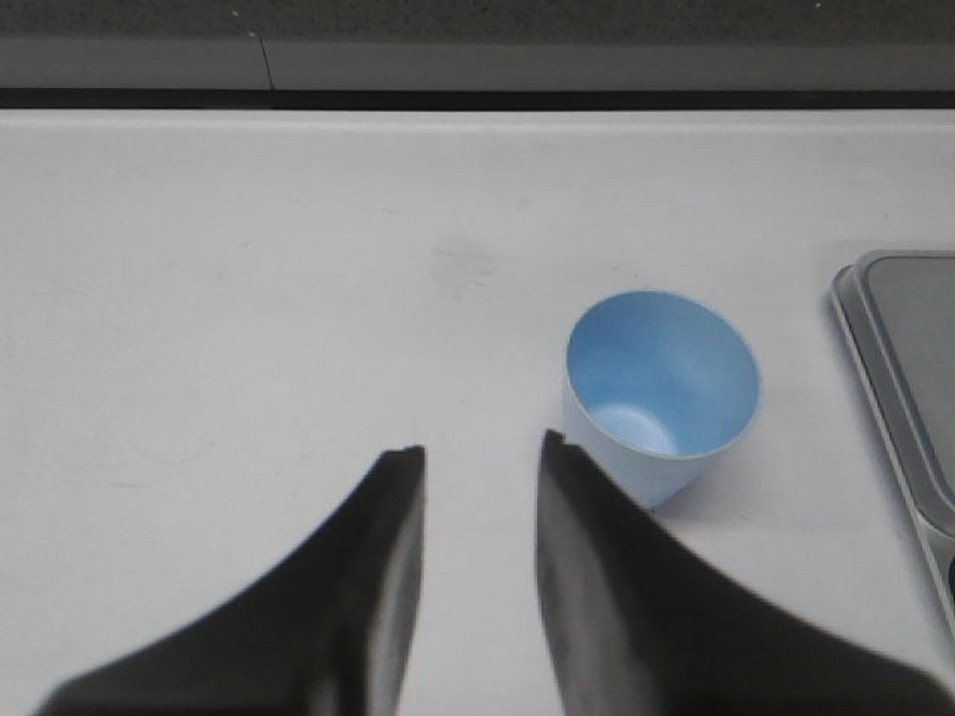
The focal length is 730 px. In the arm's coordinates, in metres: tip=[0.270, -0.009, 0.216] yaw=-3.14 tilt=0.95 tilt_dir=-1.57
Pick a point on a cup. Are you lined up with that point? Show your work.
Cup: pixel (661, 387)
Spot straight below the gripper: (448, 709)
Error right in the image: about 0.093 m
Error up in the image: about 0.133 m
Image right, in the arm's axes = (cos(yaw), sin(yaw)) = (cos(-3.14), sin(-3.14)) = (-1.000, -0.002)
Image up, in the arm's axes = (-sin(yaw), cos(yaw)) = (0.002, -1.000)
Move = error right * image right + error up * image up = 0.093 * (-1.000, -0.002) + 0.133 * (0.002, -1.000) = (-0.093, -0.133) m
Goal = tip + move = (0.270, -0.009) + (-0.093, -0.133) = (0.177, -0.142) m
Length of the move = sqrt((-0.093)^2 + (-0.133)^2) = 0.162 m
Lined up (within 0.02 m)? 0.162 >= 0.02, so no
